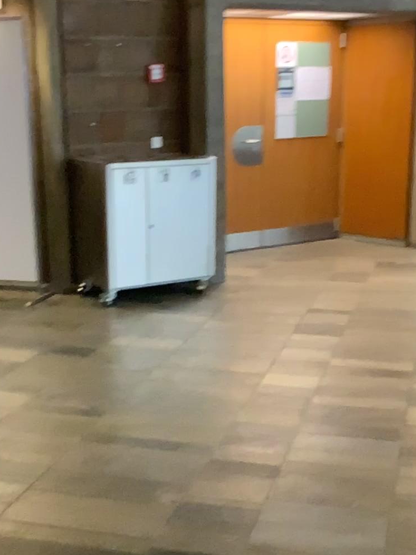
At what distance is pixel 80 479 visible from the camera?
3505 millimetres

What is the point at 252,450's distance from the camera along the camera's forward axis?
149 inches

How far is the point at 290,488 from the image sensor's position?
3426 millimetres

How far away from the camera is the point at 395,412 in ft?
13.8

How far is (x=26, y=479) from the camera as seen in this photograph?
11.5ft

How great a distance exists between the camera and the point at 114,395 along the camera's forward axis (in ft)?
14.6
